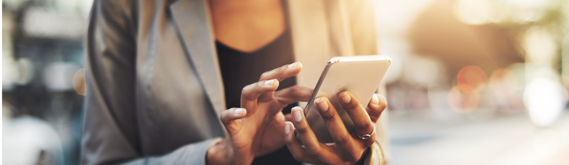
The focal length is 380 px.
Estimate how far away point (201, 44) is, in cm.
59.4
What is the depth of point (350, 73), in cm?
42.3
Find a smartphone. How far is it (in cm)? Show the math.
Location: (349, 81)
Edges: (310, 126), (375, 56)
Size in pixels = sqrt((375 - 310)**2 + (126 - 56)**2) = 96 px
True size ~ 10.8 cm
Distance = focal length * true size / size in pixels = 380 * 10.8 / 96 = 42.8 cm
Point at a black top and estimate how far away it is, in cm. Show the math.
Location: (253, 66)
Edges: (223, 80), (292, 49)
Size in pixels = sqrt((292 - 223)**2 + (80 - 49)**2) = 76 px
True size ~ 11.6 cm
Distance = focal length * true size / size in pixels = 380 * 11.6 / 76 = 58.0 cm
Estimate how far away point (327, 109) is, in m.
0.44
